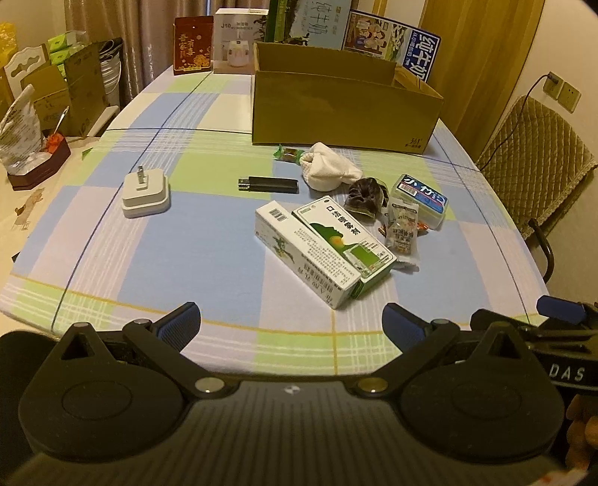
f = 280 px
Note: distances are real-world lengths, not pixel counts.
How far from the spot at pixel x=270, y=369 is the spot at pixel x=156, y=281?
approx. 146 millimeters

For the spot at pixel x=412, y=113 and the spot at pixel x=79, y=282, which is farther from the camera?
the spot at pixel x=412, y=113

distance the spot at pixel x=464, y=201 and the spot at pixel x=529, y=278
approx. 184 millimeters

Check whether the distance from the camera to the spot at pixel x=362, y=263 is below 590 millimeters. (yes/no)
yes

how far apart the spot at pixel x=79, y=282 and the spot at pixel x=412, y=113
approx. 555 millimeters

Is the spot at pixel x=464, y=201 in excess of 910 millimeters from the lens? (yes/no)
no

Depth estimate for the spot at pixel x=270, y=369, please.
approx. 225 millimeters

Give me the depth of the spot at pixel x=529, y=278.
approx. 328 millimeters

